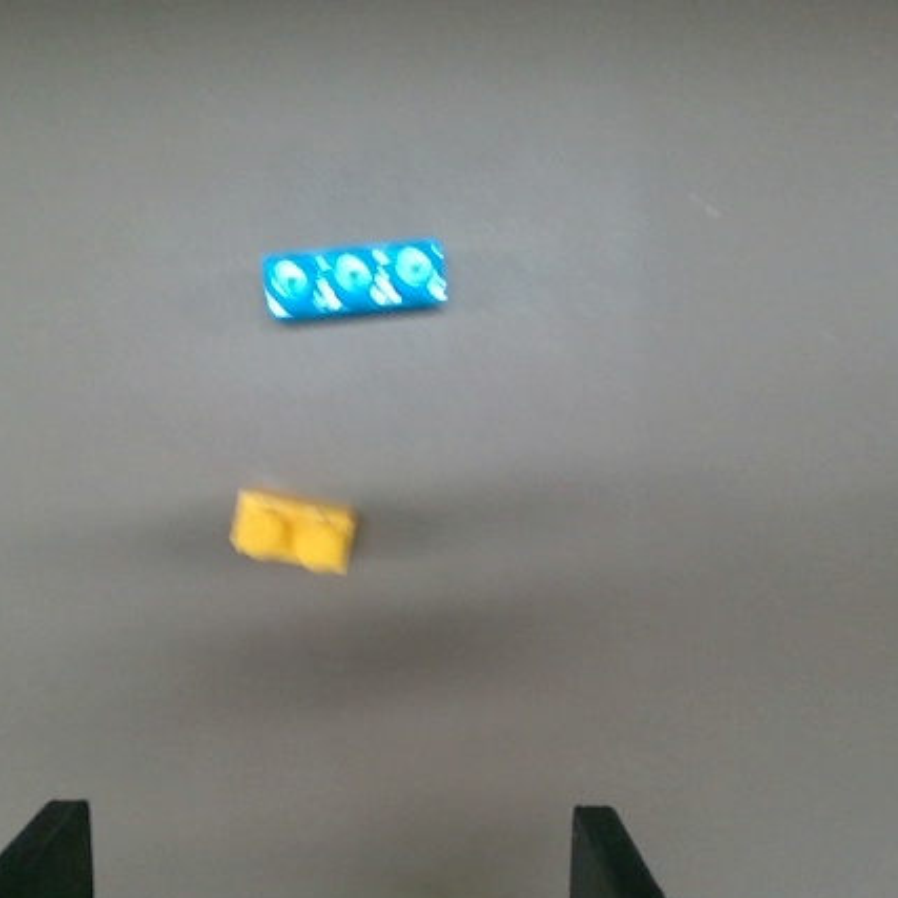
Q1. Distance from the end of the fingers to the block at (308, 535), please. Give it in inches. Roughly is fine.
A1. about 11 in

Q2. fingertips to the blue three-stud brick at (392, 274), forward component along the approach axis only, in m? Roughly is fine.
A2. about 0.27 m

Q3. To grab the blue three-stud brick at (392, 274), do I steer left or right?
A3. right

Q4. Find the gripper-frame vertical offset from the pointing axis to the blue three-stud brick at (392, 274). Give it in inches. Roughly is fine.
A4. up: 6 in

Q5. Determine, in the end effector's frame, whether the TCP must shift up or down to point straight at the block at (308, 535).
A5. up

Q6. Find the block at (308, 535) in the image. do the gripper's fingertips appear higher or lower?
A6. lower

